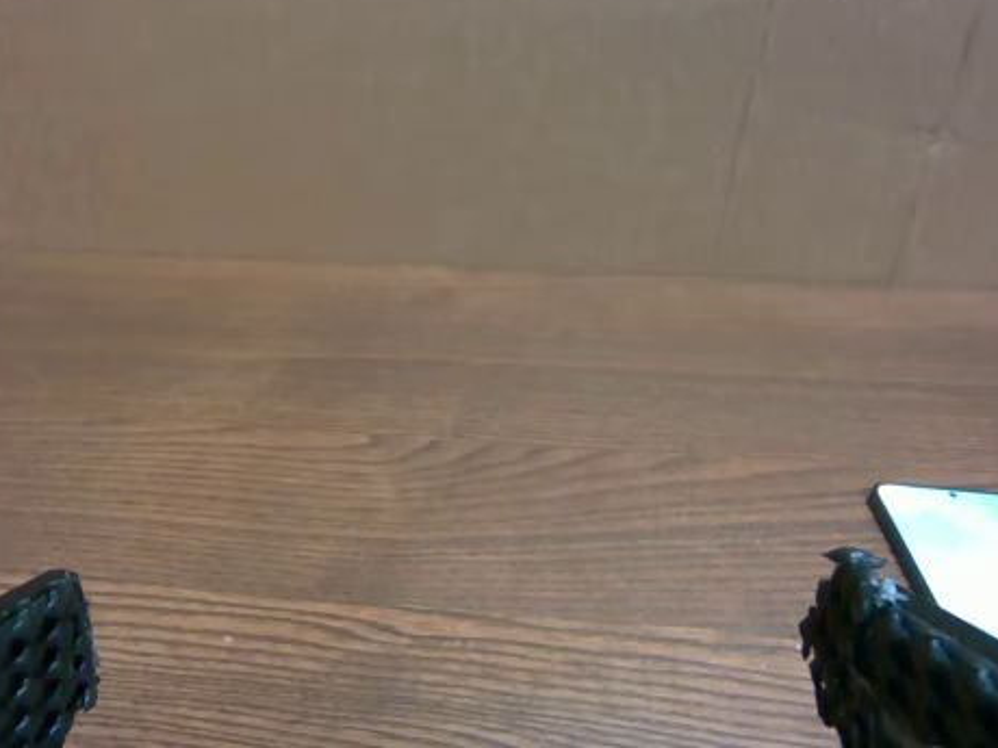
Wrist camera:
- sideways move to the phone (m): right by 0.247
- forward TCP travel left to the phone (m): 0.167
